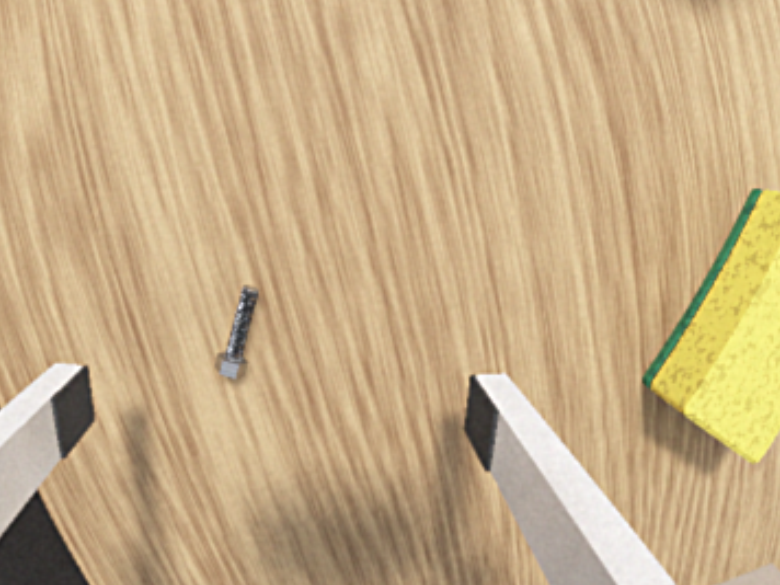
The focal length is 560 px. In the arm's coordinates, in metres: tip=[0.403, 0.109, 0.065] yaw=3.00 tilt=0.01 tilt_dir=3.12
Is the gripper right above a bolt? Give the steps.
Bolt: at (237, 336)
Spot straight below the gripper: (283, 345)
Gap right in the picture ≈ -0.014 m
Gap up in the picture ≈ 0.005 m
Picture right, in the arm's axes = (cos(yaw), sin(yaw)) = (cos(3.00), sin(3.00)) = (-0.990, 0.141)
Picture up, in the arm's axes = (-sin(yaw), cos(yaw)) = (-0.141, -0.990)
Move = gap right × picture right + gap up × picture up = -0.014 × (-0.990, 0.141) + 0.005 × (-0.141, -0.990) = (0.013, -0.007) m
Goal = tip + move = (0.403, 0.109) + (0.013, -0.007) = (0.416, 0.102) m
Length of the move = √(0.013² + (-0.007)²) = 0.015 m
Lined up (within 0.02 m)? 0.015 < 0.02, so yes
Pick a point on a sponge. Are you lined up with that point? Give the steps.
Sponge: at (759, 323)
Spot straight below the gripper: (283, 345)
Gap right in the picture ≈ 0.168 m
Gap up in the picture ≈ 0.012 m
Picture right, in the arm's axes = (cos(yaw), sin(yaw)) = (cos(3.00), sin(3.00)) = (-0.990, 0.141)
Picture up, in the arm's axes = (-sin(yaw), cos(yaw)) = (-0.141, -0.990)
Move = gap right × picture right + gap up × picture up = 0.168 × (-0.990, 0.141) + 0.012 × (-0.141, -0.990) = (-0.168, 0.012) m
Goal = tip + move = (0.403, 0.109) + (-0.168, 0.012) = (0.235, 0.121) m
Length of the move = √((-0.168)² + 0.012²) = 0.168 m
Lined up (within 0.02 m)? 0.168 ≥ 0.02, so no
